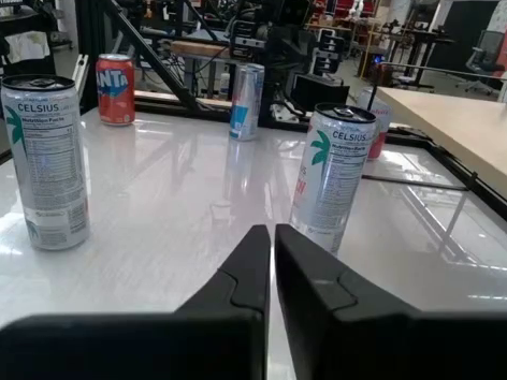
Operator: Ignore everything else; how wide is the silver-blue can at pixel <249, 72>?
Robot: About 4.9 centimeters.
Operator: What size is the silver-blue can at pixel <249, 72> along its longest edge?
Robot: About 13.7 centimeters.
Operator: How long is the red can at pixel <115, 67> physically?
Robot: About 12.4 centimeters.
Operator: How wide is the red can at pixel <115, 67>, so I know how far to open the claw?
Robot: About 6.1 centimeters.
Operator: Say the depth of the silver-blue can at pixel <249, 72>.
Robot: About 60.9 centimeters.
